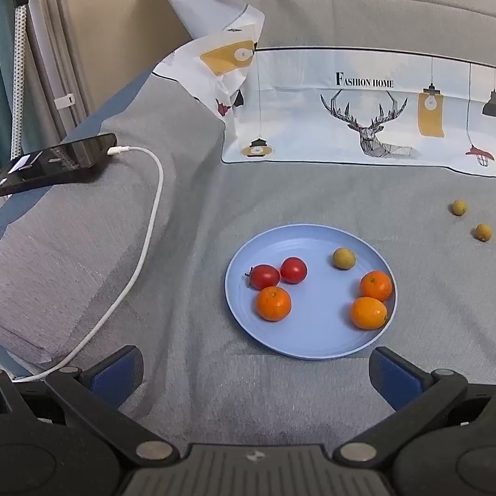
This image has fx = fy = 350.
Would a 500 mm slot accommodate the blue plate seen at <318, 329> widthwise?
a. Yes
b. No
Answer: a
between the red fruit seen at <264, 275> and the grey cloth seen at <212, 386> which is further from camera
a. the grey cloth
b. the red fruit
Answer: b
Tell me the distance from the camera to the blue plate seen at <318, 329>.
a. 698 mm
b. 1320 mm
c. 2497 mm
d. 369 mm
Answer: d
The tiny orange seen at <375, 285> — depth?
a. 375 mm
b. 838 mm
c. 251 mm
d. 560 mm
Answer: a
